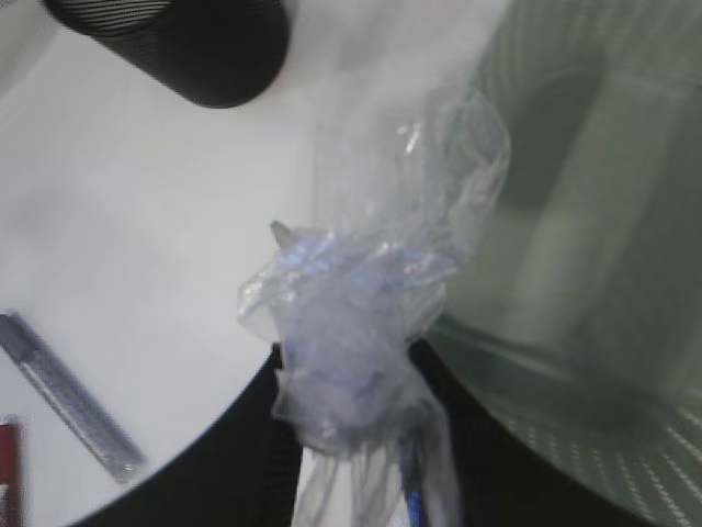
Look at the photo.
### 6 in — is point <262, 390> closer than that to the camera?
yes

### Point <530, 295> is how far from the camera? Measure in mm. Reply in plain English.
The distance between the lens and point <530, 295> is 272 mm.

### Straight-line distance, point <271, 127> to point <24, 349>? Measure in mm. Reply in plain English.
Straight-line distance, point <271, 127> to point <24, 349>: 195 mm.

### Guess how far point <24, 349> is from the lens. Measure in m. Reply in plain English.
Point <24, 349> lies at roughly 0.319 m from the camera.

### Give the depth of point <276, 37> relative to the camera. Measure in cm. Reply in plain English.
Relative to the camera, point <276, 37> sits at a depth of 27.9 cm.

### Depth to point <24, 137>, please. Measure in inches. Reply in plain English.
The distance between the lens and point <24, 137> is 13.4 in.

